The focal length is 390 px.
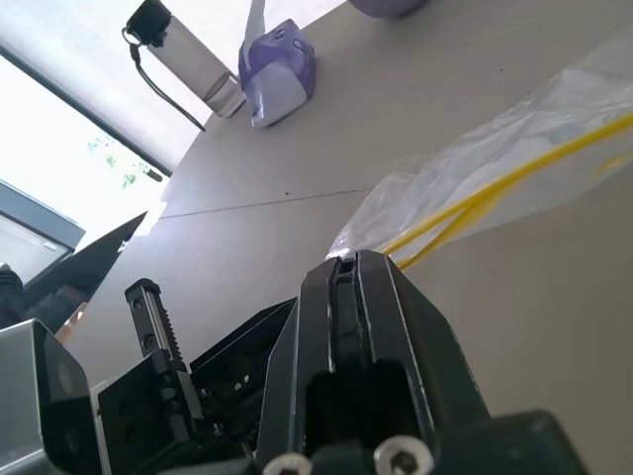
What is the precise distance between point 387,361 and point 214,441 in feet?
0.348

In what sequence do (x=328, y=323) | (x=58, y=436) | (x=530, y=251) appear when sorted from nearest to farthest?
1. (x=328, y=323)
2. (x=58, y=436)
3. (x=530, y=251)

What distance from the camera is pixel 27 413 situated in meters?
0.093

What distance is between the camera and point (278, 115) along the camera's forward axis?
499 millimetres

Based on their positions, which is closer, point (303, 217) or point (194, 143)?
point (303, 217)

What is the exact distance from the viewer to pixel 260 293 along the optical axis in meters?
0.314

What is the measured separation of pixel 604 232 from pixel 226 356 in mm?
179

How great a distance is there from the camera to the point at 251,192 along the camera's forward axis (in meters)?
0.442

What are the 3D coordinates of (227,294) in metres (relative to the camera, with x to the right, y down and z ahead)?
(-0.074, 0.050, 0.343)

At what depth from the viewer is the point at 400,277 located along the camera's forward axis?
7.7 cm

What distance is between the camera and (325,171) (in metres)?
0.370

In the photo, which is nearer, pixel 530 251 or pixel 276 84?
pixel 530 251

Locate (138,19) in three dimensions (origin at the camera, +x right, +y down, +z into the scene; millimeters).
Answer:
(-252, -318, 559)

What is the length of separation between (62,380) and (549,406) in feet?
0.582

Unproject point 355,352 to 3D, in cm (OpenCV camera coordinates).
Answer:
(0.7, 1.9, 6.5)

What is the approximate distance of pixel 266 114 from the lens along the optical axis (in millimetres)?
498

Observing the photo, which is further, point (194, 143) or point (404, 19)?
point (194, 143)

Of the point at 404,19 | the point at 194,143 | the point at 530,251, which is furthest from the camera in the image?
the point at 194,143

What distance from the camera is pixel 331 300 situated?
0.075 metres

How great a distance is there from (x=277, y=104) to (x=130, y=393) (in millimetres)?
417

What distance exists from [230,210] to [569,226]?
33.9 cm

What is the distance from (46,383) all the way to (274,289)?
0.684 feet

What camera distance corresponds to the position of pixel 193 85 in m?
0.650
